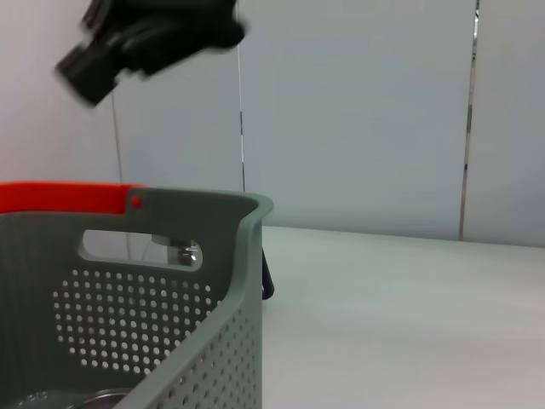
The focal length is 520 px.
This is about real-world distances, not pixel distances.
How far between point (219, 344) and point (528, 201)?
0.698m

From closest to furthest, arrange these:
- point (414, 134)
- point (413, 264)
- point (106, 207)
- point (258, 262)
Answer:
point (258, 262)
point (106, 207)
point (413, 264)
point (414, 134)

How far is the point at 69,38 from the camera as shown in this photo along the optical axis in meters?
0.517

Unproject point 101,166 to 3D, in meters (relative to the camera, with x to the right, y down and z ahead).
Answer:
(-0.182, -0.046, 0.576)

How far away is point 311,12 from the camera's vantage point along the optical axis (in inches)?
33.85

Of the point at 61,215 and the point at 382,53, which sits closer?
the point at 61,215

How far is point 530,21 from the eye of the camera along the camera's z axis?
2.475 feet

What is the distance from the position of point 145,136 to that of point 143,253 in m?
0.463

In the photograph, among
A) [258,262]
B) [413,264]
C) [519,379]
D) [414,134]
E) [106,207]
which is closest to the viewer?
[258,262]

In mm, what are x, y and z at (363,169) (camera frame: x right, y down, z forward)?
(166, -66, 892)

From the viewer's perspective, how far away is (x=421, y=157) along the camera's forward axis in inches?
33.56

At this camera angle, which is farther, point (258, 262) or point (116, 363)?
point (116, 363)

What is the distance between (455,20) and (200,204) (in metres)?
0.598

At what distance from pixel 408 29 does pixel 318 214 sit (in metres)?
0.341

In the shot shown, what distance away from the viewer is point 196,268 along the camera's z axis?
0.392 meters

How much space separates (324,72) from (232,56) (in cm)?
17.1

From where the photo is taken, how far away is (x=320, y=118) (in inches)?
35.34

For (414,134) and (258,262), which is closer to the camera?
(258,262)

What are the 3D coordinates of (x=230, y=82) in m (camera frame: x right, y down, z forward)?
(-0.066, -0.228, 0.939)

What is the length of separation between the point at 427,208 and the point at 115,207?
0.603 meters

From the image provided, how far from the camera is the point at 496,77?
30.99 inches

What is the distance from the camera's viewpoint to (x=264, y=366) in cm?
49.5

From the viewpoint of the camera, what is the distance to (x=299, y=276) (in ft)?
2.340
